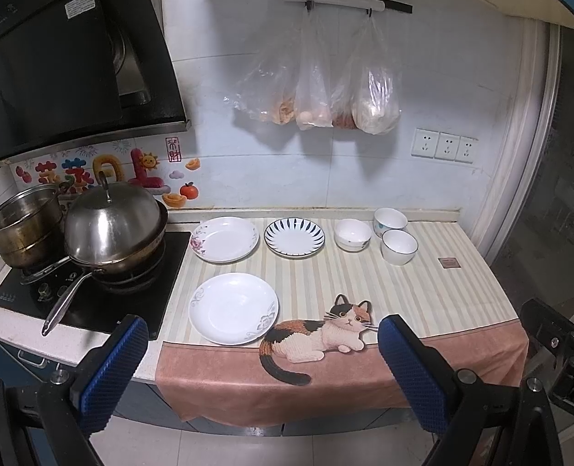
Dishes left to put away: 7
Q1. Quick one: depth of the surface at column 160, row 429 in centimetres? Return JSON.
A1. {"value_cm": 93.3}

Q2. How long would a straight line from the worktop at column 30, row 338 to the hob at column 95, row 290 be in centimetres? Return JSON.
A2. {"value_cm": 25.3}

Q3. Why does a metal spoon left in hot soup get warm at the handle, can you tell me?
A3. Metal conducts heat well, so heat travels from the soup up along the spoon.

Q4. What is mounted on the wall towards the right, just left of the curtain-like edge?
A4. A row of white power sockets

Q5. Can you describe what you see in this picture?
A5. A kitchen counter with plates and bowls on a striped cover with a cat design, pans on a black hob to the left, plastic bags hanging on the wall, and robot arms at the bottom and right.

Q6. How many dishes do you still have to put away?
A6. I still have 7 dishes to put away.

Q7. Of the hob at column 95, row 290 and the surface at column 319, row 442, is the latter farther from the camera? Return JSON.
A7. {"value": true}

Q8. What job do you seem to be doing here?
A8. I seem to be getting ready to handle or tidy the plates and bowls on the counter.

